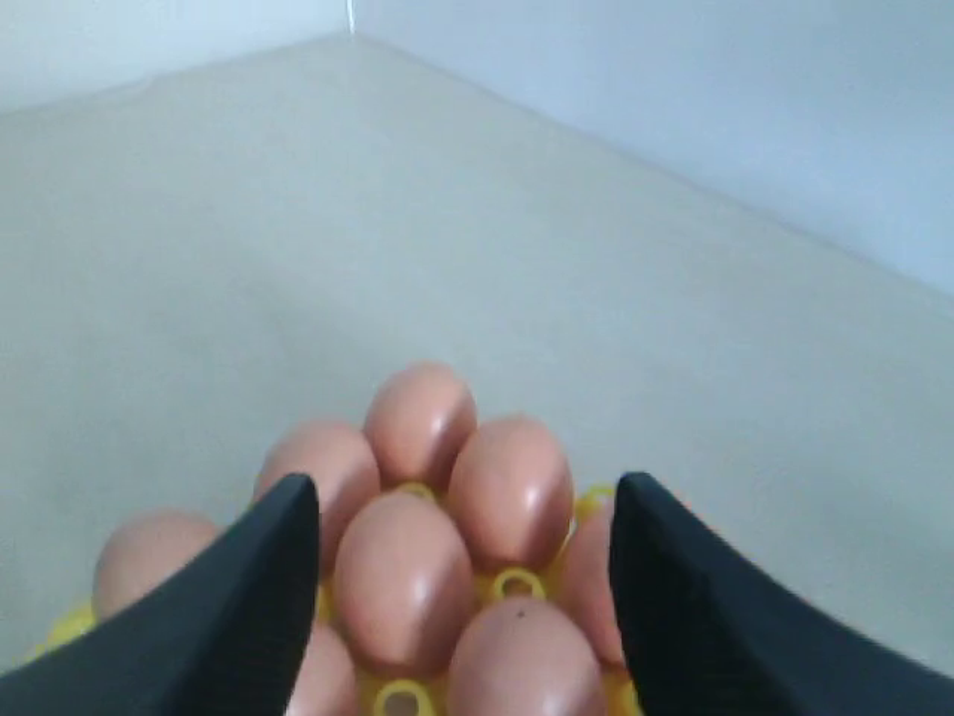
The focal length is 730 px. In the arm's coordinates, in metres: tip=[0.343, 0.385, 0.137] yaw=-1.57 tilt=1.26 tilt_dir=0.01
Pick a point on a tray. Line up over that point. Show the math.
Tray: pixel (519, 583)
Spot straight below the gripper: below the picture
Gap right in the picture ≈ 0.014 m
Gap up in the picture ≈ 0.054 m
Picture right, in the arm's axes = (cos(yaw), sin(yaw)) = (cos(-1.57), sin(-1.57)) = (0.001, -1.000)
Picture up, in the arm's axes = (-sin(yaw), cos(yaw)) = (1.000, 0.001)
Move = gap right × picture right + gap up × picture up = 0.014 × (0.001, -1.000) + 0.054 × (1.000, 0.001) = (0.054, -0.014) m
Target = tip + move = (0.343, 0.385) + (0.054, -0.014) = (0.397, 0.371) m
Distance to move = √(0.054² + (-0.014)²) = 0.056 m
Lined up already (within 0.02 m)? 0.056 ≥ 0.02, so no
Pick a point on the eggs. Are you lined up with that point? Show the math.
Eggs: pixel (404, 573)
Spot straight below the gripper: below the picture
Gap right in the picture ≈ -0.019 m
Gap up in the picture ≈ 0.044 m
Picture right, in the arm's axes = (cos(yaw), sin(yaw)) = (cos(-1.57), sin(-1.57)) = (0.001, -1.000)
Picture up, in the arm's axes = (-sin(yaw), cos(yaw)) = (1.000, 0.001)
Move = gap right × picture right + gap up × picture up = -0.019 × (0.001, -1.000) + 0.044 × (1.000, 0.001) = (0.044, 0.019) m
Target = tip + move = (0.343, 0.385) + (0.044, 0.019) = (0.387, 0.404) m
Distance to move = √(0.044² + 0.019²) = 0.048 m
Lined up (within 0.02 m)? 0.048 ≥ 0.02, so no
